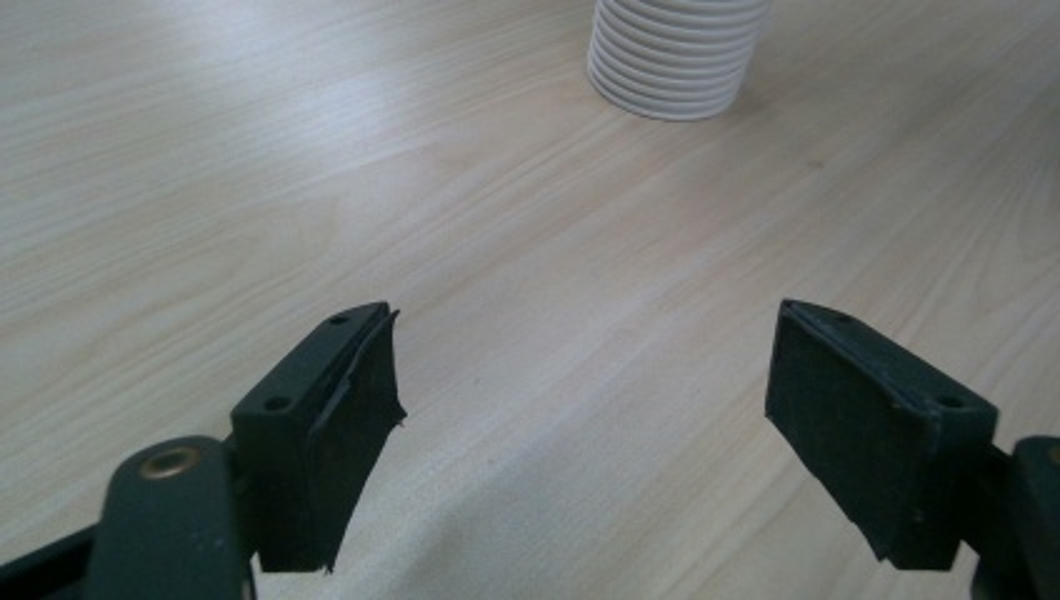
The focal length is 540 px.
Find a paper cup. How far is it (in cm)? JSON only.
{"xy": [671, 48], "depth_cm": 21.8}
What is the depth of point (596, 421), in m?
0.16
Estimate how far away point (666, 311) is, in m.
0.18
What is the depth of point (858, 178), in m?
0.23
